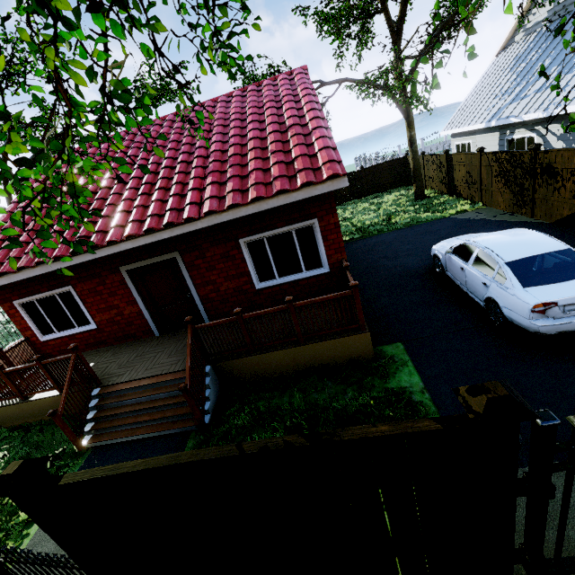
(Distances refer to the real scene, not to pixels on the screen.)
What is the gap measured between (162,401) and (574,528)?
6580 millimetres

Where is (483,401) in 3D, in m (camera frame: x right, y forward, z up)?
(1.24, 1.81, -0.72)

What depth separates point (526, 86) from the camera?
12430 millimetres

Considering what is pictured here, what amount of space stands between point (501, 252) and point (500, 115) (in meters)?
11.4

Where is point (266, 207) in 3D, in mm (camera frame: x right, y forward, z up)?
(-461, 6277, 1756)

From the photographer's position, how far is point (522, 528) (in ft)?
10.5

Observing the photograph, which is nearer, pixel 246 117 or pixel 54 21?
pixel 54 21

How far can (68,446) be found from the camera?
633cm

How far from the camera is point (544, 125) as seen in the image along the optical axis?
11.3 m

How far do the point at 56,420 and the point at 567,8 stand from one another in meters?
22.6

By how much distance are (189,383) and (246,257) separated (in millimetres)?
3344

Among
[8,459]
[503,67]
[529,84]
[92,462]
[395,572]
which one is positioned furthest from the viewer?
[503,67]

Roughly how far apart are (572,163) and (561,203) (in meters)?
1.27

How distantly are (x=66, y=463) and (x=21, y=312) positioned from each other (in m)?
5.03

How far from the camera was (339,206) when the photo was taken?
22641 millimetres

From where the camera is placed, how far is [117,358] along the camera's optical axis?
788 cm

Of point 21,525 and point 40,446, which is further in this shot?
point 40,446

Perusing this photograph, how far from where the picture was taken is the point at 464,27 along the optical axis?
3.33 meters

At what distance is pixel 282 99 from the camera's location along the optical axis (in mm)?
8547

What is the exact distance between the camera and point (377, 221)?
14.9 meters

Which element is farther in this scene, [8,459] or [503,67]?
[503,67]

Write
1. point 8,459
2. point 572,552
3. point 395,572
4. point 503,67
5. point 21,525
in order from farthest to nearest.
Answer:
1. point 503,67
2. point 8,459
3. point 21,525
4. point 572,552
5. point 395,572

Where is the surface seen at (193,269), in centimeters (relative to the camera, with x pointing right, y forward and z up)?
(-250, 765, 47)
